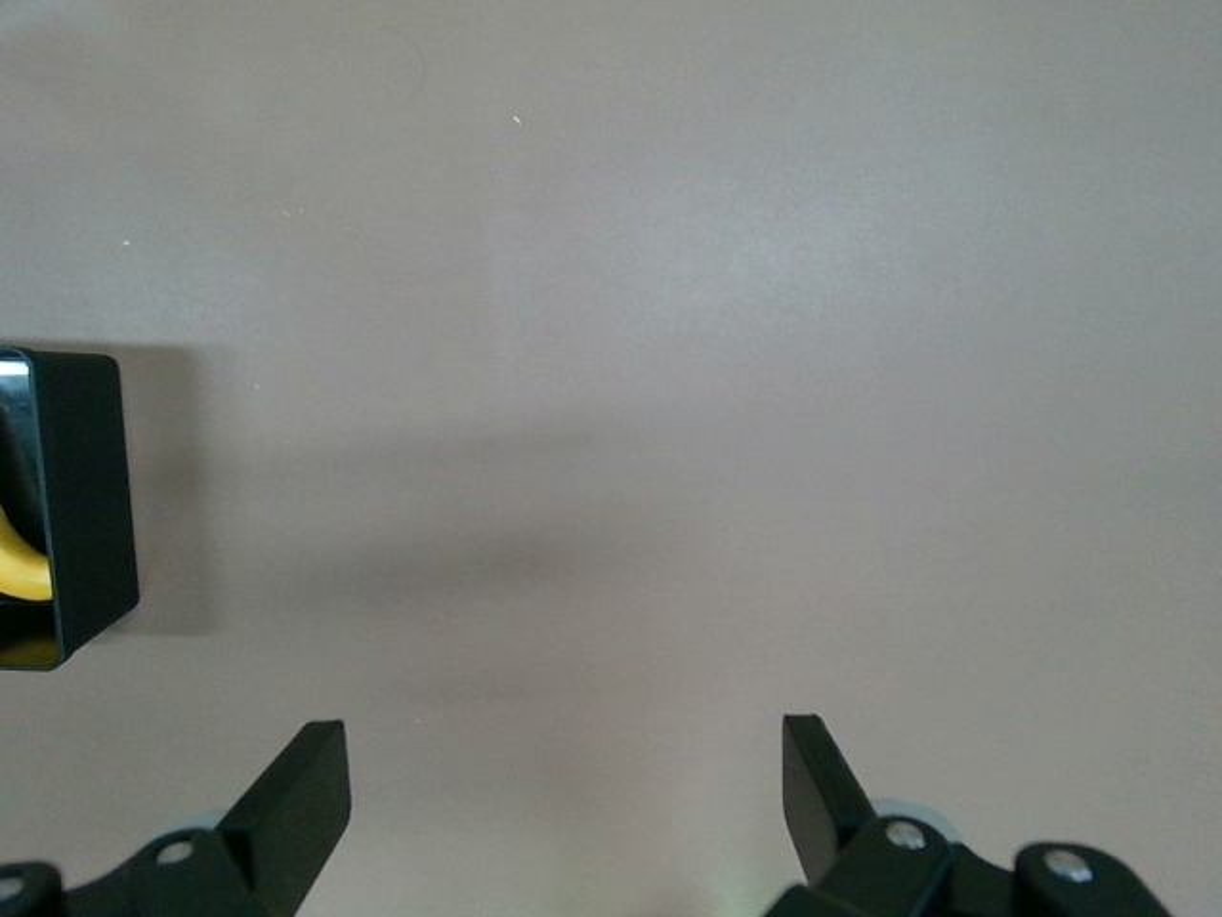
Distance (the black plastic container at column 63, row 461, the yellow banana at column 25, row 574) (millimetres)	133
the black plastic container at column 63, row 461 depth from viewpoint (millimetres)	545
